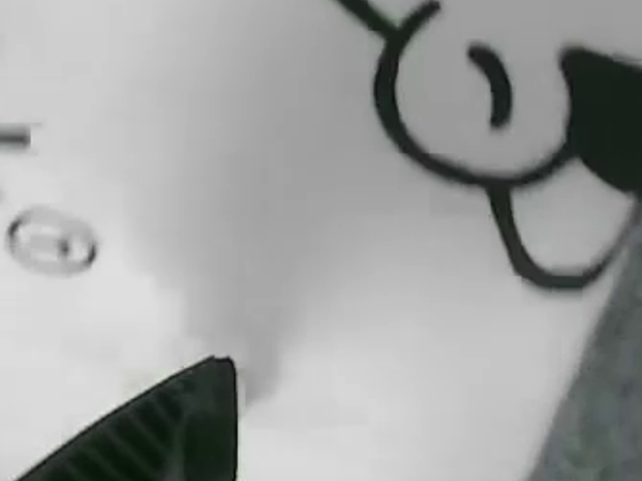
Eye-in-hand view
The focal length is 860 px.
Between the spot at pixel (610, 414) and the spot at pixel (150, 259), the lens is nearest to the spot at pixel (150, 259).
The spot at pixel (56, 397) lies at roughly 16 cm from the camera.
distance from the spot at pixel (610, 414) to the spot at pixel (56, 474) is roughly 11 cm
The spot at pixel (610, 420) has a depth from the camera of 17 cm.
